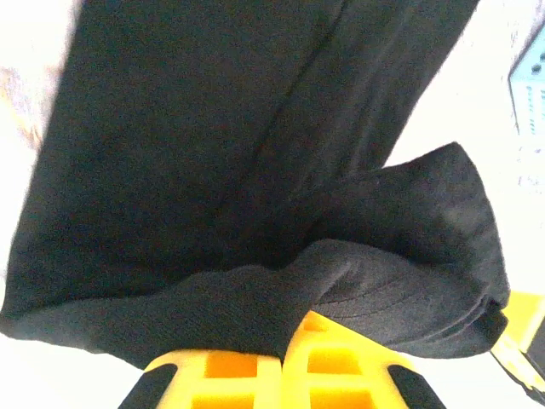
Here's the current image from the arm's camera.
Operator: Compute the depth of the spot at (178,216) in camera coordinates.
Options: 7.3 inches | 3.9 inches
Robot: 7.3 inches
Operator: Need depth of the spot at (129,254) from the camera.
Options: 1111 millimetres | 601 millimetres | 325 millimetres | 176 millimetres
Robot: 176 millimetres
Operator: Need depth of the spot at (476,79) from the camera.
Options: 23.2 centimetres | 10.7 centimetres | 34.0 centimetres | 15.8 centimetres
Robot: 34.0 centimetres
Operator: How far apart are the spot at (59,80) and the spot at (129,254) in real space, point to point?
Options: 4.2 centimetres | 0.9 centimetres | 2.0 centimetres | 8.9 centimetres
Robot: 8.9 centimetres
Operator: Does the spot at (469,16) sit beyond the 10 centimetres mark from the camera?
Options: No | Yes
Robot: Yes
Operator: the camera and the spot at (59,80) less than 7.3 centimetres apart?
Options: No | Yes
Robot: No
